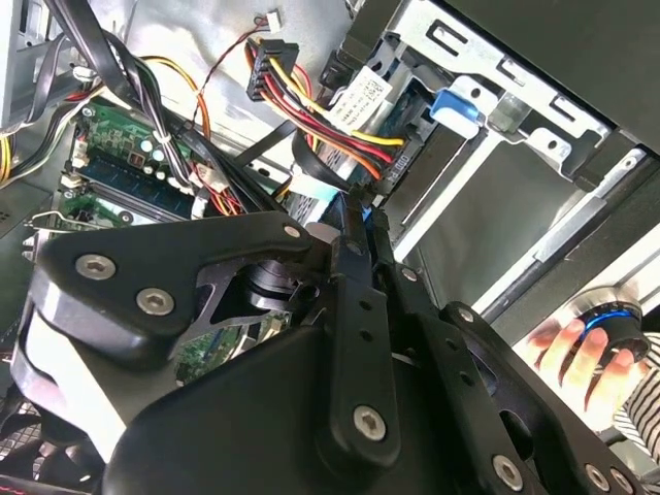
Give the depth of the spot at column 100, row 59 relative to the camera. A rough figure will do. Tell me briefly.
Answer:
About 17 cm from the camera.
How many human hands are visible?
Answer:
One human hand is visible.
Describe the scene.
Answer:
A black robotic gripper reaches into an open computer case, with its jaws near a bundle of coloured wires. Green circuit boards, cables and metal drive bays are visible inside. At the right, a person's hand holds a round black and silver object with a blue ring.
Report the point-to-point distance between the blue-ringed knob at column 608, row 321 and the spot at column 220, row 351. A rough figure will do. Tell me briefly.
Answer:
36 cm
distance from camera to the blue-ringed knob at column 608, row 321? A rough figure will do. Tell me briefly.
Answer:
The camera is 37 cm from the blue-ringed knob at column 608, row 321.
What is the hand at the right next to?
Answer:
The metal computer case
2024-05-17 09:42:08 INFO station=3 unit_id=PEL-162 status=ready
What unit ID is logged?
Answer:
PEL-162
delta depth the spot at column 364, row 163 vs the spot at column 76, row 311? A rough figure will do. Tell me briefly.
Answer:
Close to 9 cm.
